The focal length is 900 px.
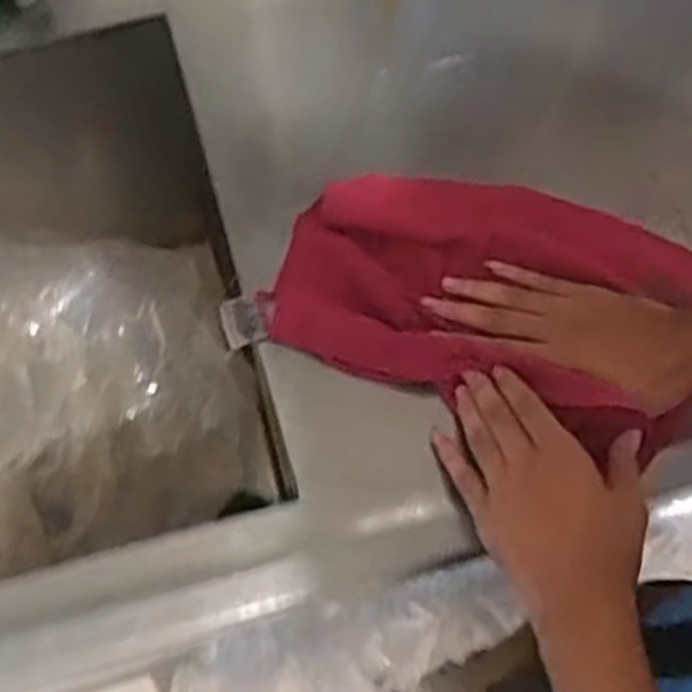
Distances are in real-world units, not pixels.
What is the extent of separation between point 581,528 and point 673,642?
0.508ft

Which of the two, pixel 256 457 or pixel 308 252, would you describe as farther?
pixel 256 457

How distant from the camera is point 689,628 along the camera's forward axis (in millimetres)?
567

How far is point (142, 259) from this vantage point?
94.7 centimetres

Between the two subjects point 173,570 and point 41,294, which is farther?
point 41,294

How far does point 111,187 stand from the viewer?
3.141 ft

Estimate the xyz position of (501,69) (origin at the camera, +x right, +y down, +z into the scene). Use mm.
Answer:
(126, -227, 747)

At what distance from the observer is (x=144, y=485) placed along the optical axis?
2.900 ft

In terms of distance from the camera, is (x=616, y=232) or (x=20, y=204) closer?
(x=616, y=232)

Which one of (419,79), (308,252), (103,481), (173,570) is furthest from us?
(103,481)

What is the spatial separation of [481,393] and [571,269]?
12.5cm

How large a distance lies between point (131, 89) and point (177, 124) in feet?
0.220

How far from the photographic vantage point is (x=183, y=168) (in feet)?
3.048

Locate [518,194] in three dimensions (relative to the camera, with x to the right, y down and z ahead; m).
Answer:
(0.123, -0.109, 0.660)

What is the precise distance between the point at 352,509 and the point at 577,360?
173mm

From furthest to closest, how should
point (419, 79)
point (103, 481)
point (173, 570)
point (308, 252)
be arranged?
point (103, 481), point (419, 79), point (308, 252), point (173, 570)

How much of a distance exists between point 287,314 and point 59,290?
421mm

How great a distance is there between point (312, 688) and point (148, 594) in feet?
1.328

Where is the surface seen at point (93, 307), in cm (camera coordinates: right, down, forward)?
(-27.4, -4.2, 95.5)

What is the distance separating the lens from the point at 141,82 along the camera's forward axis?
78.7cm

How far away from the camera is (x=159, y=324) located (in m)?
0.969

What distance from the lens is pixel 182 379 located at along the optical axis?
0.932 meters

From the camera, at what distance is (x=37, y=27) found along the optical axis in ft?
2.506
